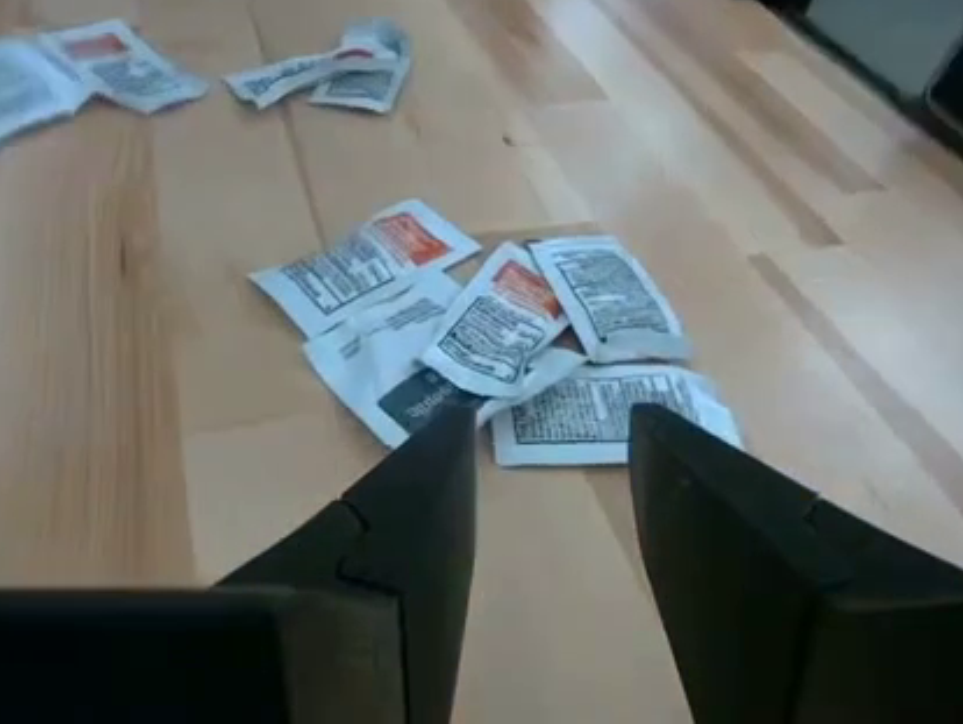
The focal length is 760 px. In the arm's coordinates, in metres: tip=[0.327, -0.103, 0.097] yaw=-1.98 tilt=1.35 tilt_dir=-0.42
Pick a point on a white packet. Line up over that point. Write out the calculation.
White packet: pixel (408, 243)
Spot straight below the gripper: (520, 683)
Offset right in the image ≈ -0.033 m
Offset up in the image ≈ 0.118 m
Image right, in the arm's axes = (cos(yaw), sin(yaw)) = (cos(-1.98), sin(-1.98)) = (-0.398, -0.917)
Image up, in the arm's axes = (-sin(yaw), cos(yaw)) = (0.917, -0.398)
Move = offset right * image right + offset up * image up = -0.033 * (-0.398, -0.917) + 0.118 * (0.917, -0.398) = (0.121, -0.017) m
Goal = tip + move = (0.327, -0.103) + (0.121, -0.017) = (0.448, -0.120) m
Distance to move = sqrt(0.121^2 + (-0.017)^2) = 0.122 m
Lined up before the move (within 0.02 m)? 0.122 >= 0.02, so no
